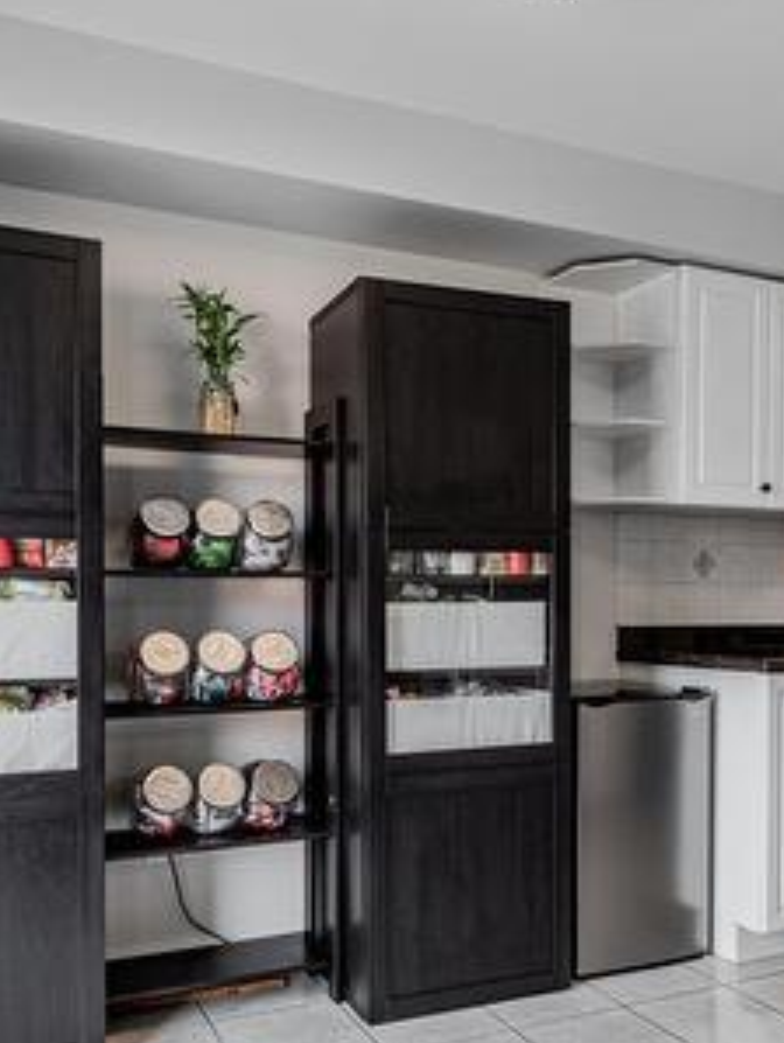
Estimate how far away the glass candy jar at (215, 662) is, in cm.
271.7
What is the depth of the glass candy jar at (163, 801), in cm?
268.4
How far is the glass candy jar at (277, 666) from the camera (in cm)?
278.3
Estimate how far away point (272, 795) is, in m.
2.830
